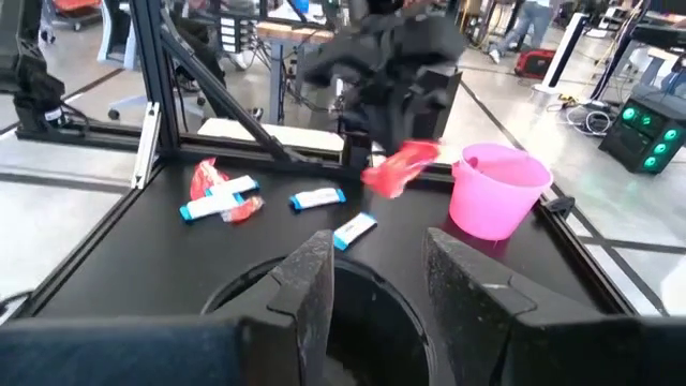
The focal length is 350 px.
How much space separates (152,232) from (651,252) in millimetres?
2560

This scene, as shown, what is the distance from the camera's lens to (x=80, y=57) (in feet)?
10.96

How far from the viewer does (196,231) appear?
0.51 m

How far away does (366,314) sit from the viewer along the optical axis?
1.073 ft

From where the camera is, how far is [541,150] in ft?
9.74

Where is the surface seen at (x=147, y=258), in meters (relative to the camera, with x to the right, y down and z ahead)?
(-0.256, 0.090, 0.457)

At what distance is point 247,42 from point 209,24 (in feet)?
0.82

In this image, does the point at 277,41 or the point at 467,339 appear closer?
the point at 467,339

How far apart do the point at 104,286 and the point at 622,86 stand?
15.105ft

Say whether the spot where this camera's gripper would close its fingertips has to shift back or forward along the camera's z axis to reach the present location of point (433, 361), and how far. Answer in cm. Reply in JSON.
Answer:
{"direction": "forward", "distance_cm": 13.8}

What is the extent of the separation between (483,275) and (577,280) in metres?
0.57

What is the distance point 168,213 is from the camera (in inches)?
21.07

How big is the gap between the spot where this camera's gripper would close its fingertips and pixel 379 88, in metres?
0.25

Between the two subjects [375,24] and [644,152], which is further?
[644,152]

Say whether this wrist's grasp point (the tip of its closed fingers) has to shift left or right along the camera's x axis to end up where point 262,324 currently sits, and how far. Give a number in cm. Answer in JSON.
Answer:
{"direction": "left", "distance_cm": 2.0}

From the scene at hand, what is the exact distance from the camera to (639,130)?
2876mm

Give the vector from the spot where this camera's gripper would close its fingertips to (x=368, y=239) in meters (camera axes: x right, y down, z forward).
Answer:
(0.031, 0.057, 0.431)

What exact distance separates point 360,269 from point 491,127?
331.1 centimetres

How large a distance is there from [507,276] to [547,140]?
362.8 cm

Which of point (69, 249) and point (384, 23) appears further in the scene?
point (69, 249)

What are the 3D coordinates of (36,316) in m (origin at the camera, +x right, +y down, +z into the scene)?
(-0.329, 0.136, 0.374)

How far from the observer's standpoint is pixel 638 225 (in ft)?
7.25

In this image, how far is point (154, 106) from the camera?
0.61 metres

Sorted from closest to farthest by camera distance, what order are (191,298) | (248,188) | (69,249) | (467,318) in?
1. (467,318)
2. (191,298)
3. (69,249)
4. (248,188)

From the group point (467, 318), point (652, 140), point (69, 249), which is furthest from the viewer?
point (652, 140)

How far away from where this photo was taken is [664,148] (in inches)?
108.60

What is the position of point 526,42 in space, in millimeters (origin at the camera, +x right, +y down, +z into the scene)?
(2781, -2229, 5180)
